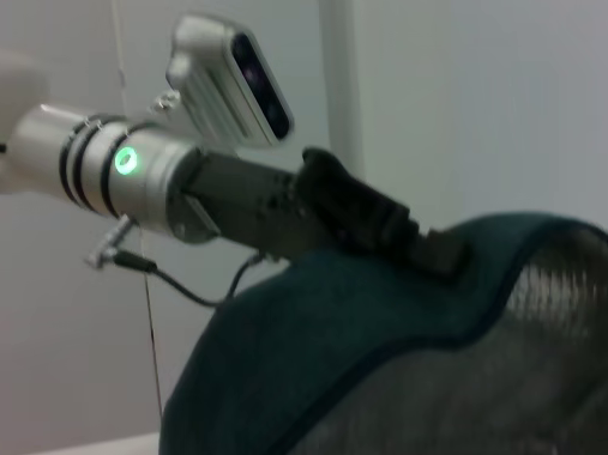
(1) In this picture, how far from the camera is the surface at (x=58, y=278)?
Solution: 126.3 cm
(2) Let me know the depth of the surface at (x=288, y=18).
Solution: 113.9 cm
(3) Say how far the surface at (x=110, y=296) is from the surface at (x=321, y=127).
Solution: 47.5 cm
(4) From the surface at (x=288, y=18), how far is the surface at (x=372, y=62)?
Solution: 20.5 cm
